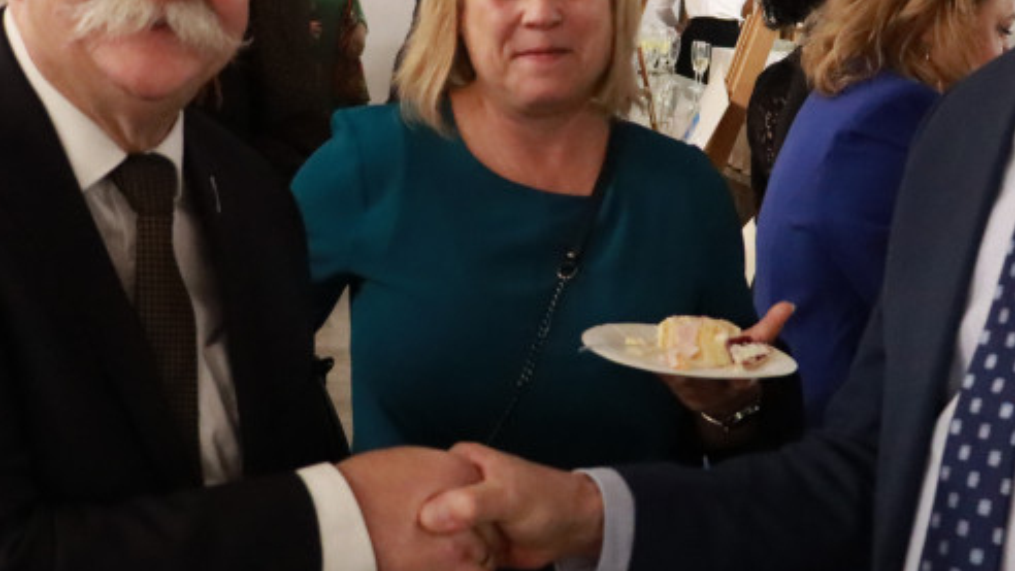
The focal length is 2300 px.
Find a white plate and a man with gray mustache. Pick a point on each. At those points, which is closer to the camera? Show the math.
White plate: at (652, 359), depth ≈ 193.9 cm
Man with gray mustache: at (46, 442), depth ≈ 143.3 cm
Compare the depths: 143.3 < 193.9
Answer: man with gray mustache
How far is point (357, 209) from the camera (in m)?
2.096
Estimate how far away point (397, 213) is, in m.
2.081
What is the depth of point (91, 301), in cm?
145.1
